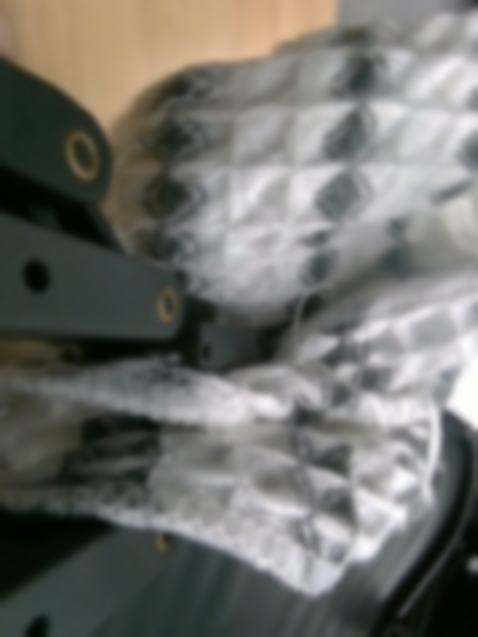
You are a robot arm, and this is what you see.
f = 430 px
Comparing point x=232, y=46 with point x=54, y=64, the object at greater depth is point x=232, y=46.
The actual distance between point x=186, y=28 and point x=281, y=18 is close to 96 mm.
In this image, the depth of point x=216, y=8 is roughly 250 mm.
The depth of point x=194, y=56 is 250 mm.
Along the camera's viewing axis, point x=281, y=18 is 301 mm out.
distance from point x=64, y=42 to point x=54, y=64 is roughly 10 mm
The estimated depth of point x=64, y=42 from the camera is 189 mm.
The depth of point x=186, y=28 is 239 mm.
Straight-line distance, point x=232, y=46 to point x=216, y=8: 24 mm.
